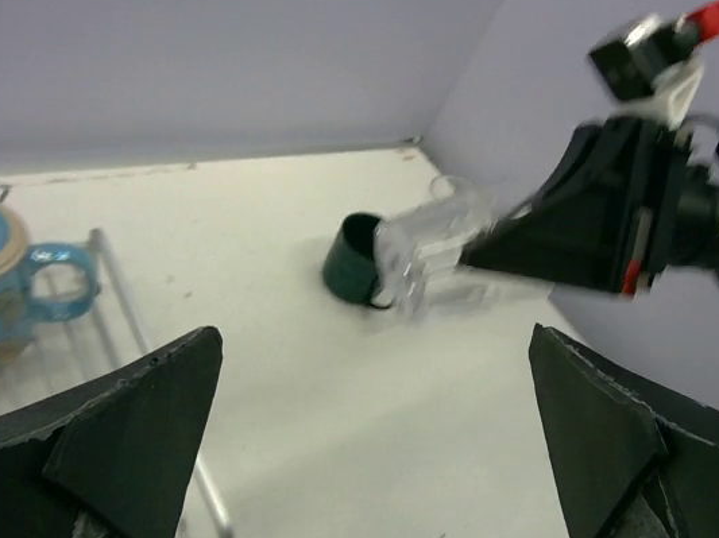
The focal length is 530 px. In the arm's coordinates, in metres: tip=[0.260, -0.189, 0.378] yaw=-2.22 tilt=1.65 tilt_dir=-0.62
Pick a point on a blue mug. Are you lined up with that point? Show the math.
Blue mug: pixel (0, 310)
Where the gripper would land if lowered vertically: below the image
Offset right in the image ≈ -0.179 m
Offset up in the image ≈ 0.154 m
Image right, in the arm's axes = (cos(yaw), sin(yaw)) = (cos(-2.22), sin(-2.22)) = (-0.605, -0.797)
Image up, in the arm's axes = (-sin(yaw), cos(yaw)) = (0.797, -0.605)
Move = offset right · image right + offset up · image up = -0.179 · (-0.605, -0.797) + 0.154 · (0.797, -0.605) = (0.231, 0.049) m
Goal = tip + move = (0.260, -0.189) + (0.231, 0.049) = (0.491, -0.140) m
Length of the move = √(0.231² + 0.049²) = 0.236 m
Lined up (within 0.02 m)? 0.236 ≥ 0.02, so no
